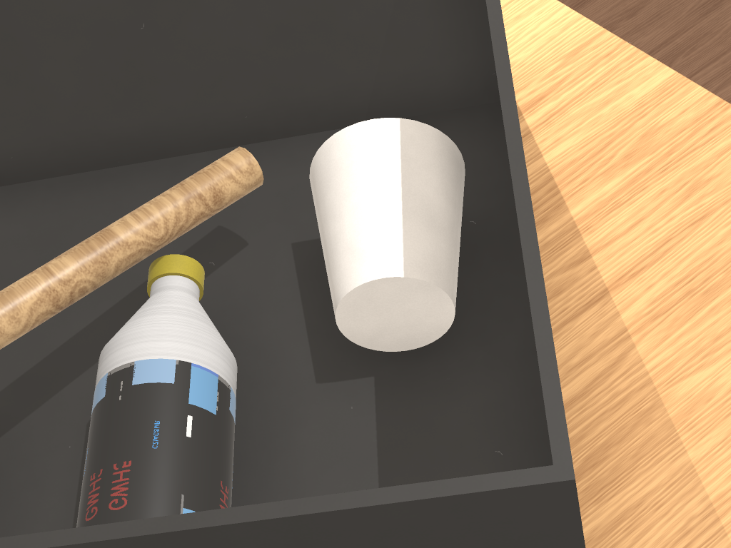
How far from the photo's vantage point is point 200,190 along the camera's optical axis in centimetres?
67.4

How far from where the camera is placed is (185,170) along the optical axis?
790mm

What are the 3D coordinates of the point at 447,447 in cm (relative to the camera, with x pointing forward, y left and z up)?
(62.4, -4.0, -8.5)

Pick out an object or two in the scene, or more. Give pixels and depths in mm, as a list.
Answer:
- bottle (162, 408): 589 mm

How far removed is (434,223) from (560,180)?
0.125 m

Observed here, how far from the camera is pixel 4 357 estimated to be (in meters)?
0.721

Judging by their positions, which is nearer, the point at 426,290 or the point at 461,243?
the point at 426,290

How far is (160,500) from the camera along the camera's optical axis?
0.557 metres

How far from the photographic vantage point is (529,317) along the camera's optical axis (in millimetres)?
664

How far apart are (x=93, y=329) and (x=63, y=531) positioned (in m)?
0.354

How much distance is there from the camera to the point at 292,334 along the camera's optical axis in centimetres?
68.9

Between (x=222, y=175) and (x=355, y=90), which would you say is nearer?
(x=222, y=175)

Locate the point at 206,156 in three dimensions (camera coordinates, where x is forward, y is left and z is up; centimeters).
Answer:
(79.4, 9.9, 7.3)

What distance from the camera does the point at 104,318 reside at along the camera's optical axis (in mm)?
725

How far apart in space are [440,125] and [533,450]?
0.238 meters

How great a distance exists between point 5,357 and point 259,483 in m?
0.184

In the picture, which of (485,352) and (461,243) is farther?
(461,243)

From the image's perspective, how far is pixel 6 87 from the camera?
0.753 metres
